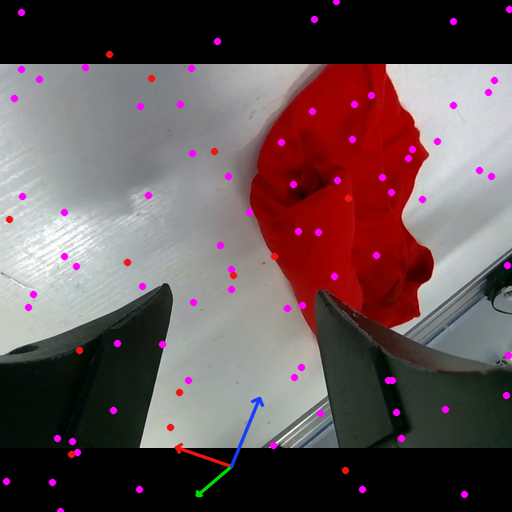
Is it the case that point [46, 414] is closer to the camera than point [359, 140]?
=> yep
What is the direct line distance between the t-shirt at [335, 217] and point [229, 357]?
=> I get 16 centimeters.
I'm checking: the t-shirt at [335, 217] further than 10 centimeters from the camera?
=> yep
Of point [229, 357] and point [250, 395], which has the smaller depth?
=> Point [229, 357].
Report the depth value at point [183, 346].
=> 26 centimeters from the camera.
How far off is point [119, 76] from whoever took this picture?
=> Maybe 14 centimeters.
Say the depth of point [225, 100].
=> 17 centimeters, roughly.
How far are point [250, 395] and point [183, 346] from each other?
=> Approximately 13 centimeters.
